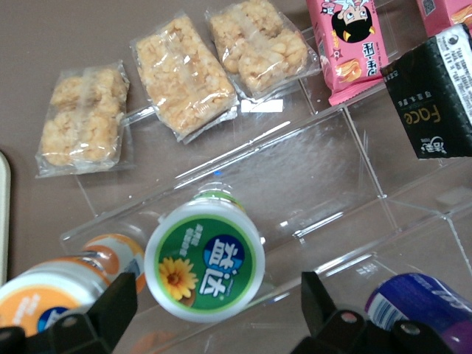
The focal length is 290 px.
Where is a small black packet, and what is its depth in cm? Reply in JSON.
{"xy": [428, 81], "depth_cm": 16.5}
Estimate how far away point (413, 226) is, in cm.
30.2
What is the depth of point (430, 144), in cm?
18.7
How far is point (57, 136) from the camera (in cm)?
24.2
